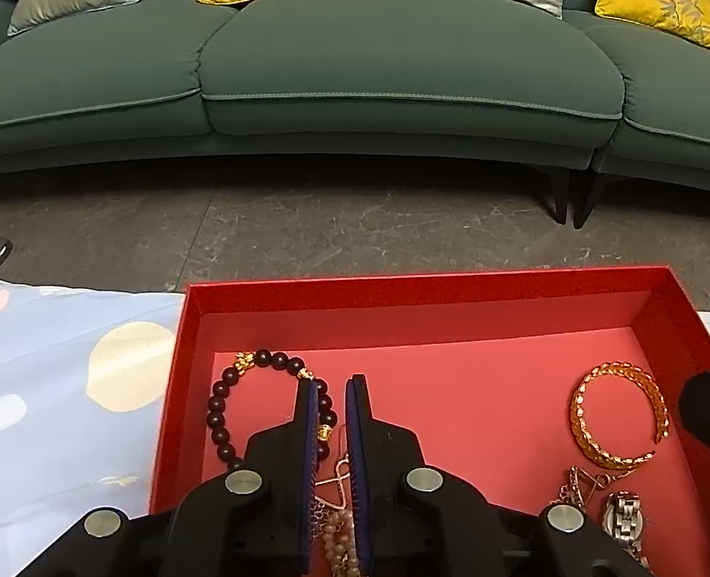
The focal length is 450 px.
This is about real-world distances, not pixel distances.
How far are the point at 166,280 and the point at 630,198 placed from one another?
107.7 centimetres

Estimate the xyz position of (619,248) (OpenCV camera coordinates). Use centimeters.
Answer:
(56.7, -8.2, 85.5)

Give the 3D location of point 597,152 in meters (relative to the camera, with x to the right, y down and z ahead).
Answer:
(0.458, -0.252, 0.741)

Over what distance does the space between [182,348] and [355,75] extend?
0.566 m

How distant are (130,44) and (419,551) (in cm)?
82.8

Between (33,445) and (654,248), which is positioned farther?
(654,248)

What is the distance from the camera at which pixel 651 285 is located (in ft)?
0.670

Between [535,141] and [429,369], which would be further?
[535,141]

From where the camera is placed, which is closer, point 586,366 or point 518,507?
point 518,507

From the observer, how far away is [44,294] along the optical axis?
0.772 feet

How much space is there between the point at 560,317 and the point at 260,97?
571 mm

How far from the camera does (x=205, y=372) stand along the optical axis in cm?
19.2

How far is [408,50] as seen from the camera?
0.615 metres

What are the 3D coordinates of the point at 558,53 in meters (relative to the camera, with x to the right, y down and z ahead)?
(0.342, -0.384, 0.626)

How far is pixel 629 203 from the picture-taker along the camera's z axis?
3.171 ft

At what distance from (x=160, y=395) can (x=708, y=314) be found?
1.096 feet

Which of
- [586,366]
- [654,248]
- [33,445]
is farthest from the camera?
[654,248]

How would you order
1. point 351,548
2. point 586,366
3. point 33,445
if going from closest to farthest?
point 351,548, point 33,445, point 586,366

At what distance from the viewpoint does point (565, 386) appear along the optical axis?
0.206m

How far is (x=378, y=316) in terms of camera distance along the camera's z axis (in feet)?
0.666

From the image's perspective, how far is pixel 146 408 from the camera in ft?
0.629

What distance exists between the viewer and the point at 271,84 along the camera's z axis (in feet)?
2.040

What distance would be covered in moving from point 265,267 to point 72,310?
0.576 metres
